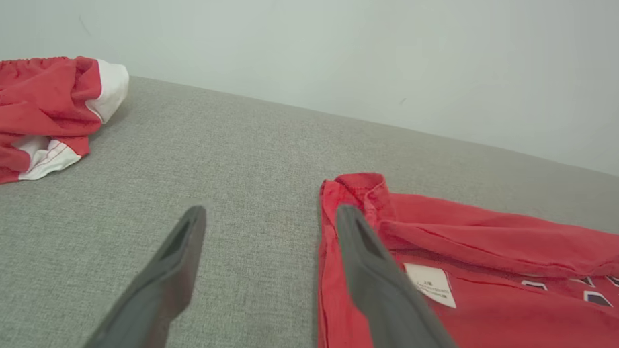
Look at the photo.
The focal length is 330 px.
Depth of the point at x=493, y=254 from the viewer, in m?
0.229 meters.
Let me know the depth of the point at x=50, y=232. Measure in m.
Somewhere near 0.177 meters.
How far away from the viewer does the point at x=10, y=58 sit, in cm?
Looks like 52.9 centimeters.
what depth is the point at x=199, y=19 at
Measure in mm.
Depth: 538 millimeters.
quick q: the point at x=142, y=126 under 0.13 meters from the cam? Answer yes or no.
no
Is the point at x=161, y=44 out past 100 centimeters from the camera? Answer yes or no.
no
